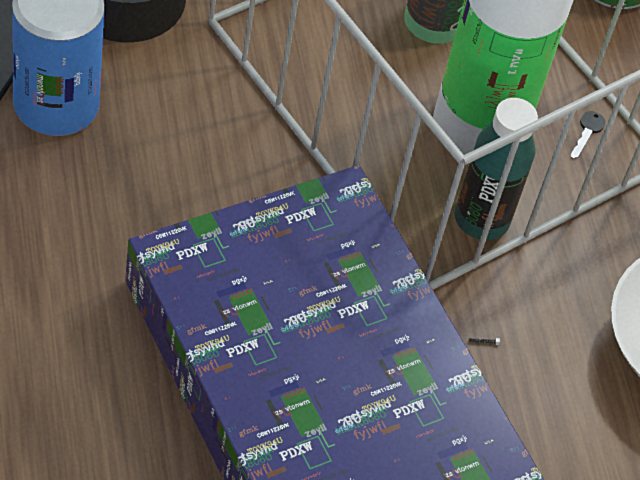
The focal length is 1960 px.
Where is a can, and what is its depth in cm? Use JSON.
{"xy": [57, 63], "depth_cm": 142.5}
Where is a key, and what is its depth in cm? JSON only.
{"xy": [589, 128], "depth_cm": 156.7}
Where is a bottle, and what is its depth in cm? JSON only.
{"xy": [492, 171], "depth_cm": 142.8}
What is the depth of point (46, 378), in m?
1.38
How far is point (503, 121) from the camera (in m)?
1.40
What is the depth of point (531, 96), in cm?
148.5
